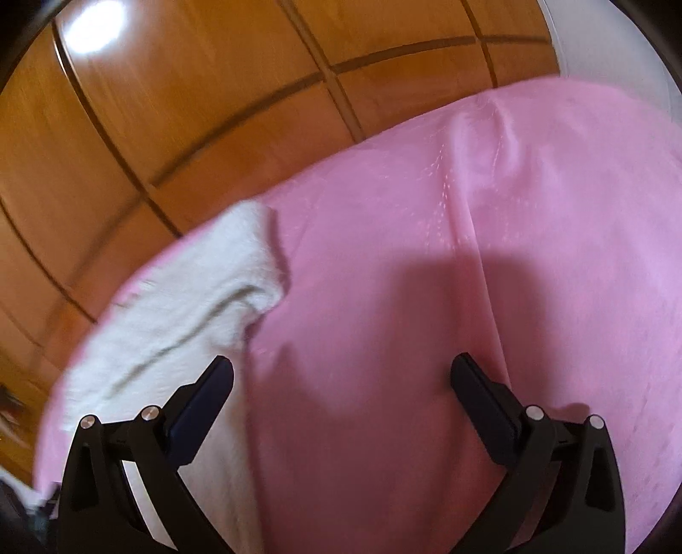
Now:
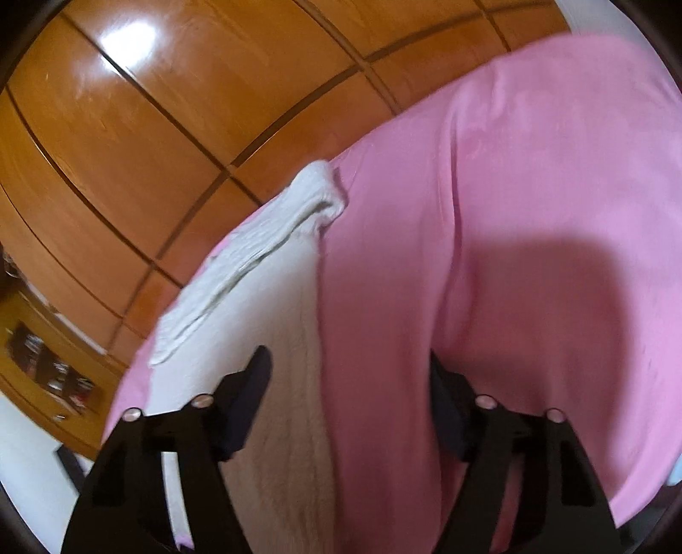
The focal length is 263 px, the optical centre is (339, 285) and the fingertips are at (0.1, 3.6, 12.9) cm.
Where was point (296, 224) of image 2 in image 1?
[210, 314]
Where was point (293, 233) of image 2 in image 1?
[206, 329]
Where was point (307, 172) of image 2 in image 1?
[234, 218]
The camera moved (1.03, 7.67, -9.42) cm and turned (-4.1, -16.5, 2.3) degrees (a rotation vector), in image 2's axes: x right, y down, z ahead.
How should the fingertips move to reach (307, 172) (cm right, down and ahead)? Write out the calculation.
In image 1: (234, 218)
Lens distortion: too large to triangulate
Depth by eye ≈ 31.4 cm
Right of the camera ≈ -4.2 cm
Down from the camera ≈ -14.5 cm
Offset = (right, down, depth) − fingertips = (-4.2, -14.5, 31.4) − (0.1, 3.6, 12.9) = (-4.3, -18.1, 18.5) cm
Would closing now pinch that exact spot? no
